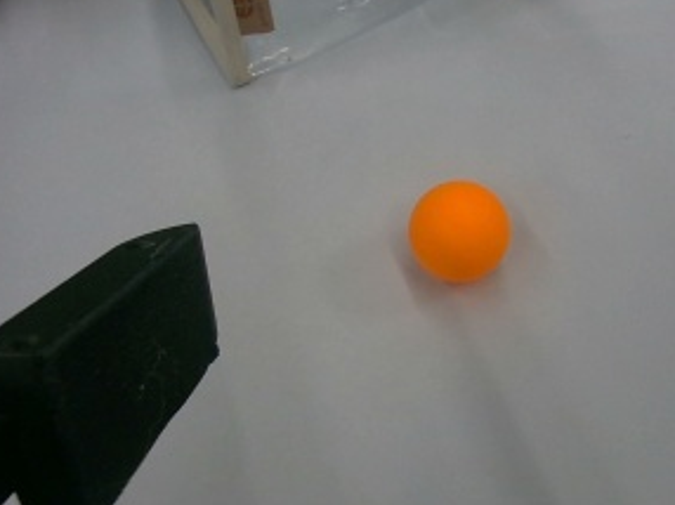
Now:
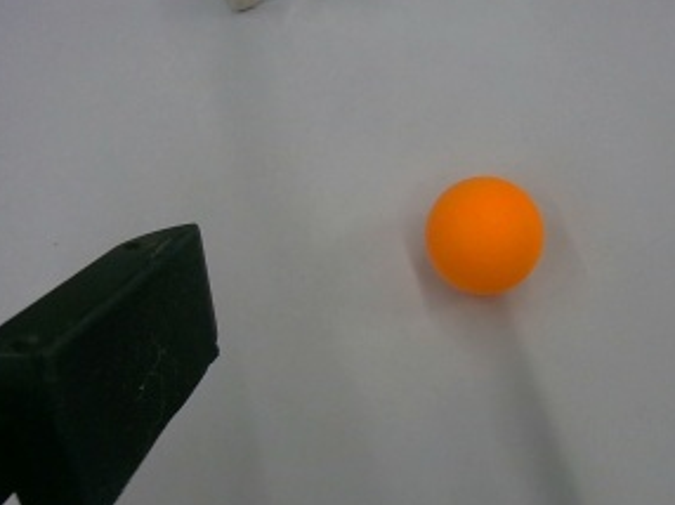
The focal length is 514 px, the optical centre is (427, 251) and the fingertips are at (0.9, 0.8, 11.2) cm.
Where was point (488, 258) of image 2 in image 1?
[464, 245]
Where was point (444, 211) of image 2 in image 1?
[424, 210]
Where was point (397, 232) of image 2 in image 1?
[384, 242]
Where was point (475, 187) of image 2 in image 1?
[449, 189]
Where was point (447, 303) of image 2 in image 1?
[431, 298]
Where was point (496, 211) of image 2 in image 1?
[468, 206]
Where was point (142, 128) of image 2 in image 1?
[154, 183]
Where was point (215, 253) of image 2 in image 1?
[215, 264]
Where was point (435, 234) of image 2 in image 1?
[417, 232]
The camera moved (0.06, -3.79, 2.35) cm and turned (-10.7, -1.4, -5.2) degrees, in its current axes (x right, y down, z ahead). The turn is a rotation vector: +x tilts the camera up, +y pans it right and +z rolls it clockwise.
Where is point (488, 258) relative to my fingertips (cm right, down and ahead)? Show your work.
Same point in image 1: (464, 245)
Lens distortion: small
With the camera's turn undone = (464, 245) rotated by (10.7, 1.4, 5.2) degrees = (482, 152)
Disparity in y = 152 - 258 = -106 px
Pixels from centre = 152 - 251 = -99 px
Depth = (focal length · move down - pixels from centre · move ahead) / disparity = (514 · (-3.79) - (-99) · 2.35) / (-106) = (-1948.06 - (-232.65)) / (-106) = -1715.41 / (-106) = 16.2 cm
Right of the camera = (x - centre x) · depth / focal length = (488 - 427) · 16.2 / 514 = 1.9 cm
Down from the camera = (y - centre y) · depth / focal length = (258 - 251) · 16.2 / 514 = 0.2 cm
From the fingertips = (right, down, depth) - fingertips = (1.9, 0.2, 16.2) - (0.9, 0.8, 11.2) = (1.0, -0.6, 5.0) cm
Would closing now pinch that exact spot? no
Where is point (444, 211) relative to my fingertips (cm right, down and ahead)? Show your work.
Same point in image 1: (424, 210)
Lens distortion: small
With the camera's turn undone = (424, 210) rotated by (10.7, 1.4, 5.2) degrees = (445, 111)
Disparity in y = 111 - 211 = -100 px
Pixels from centre = 111 - 251 = -140 px
Depth = (focal length · move down - pixels from centre · move ahead) / disparity = (514 · (-3.79) - (-140) · 2.35) / (-100) = (-1948.06 - (-329)) / (-100) = -1619.06 / (-100) = 16.2 cm
Right of the camera = (x - centre x) · depth / focal length = (444 - 427) · 16.2 / 514 = 0.5 cm
Down from the camera = (y - centre y) · depth / focal length = (211 - 251) · 16.2 / 514 = -1.3 cm
From the fingertips = (right, down, depth) - fingertips = (0.5, -1.3, 16.2) - (0.9, 0.8, 11.2) = (-0.4, -2.1, 5.0) cm
Would closing now pinch that exact spot? no
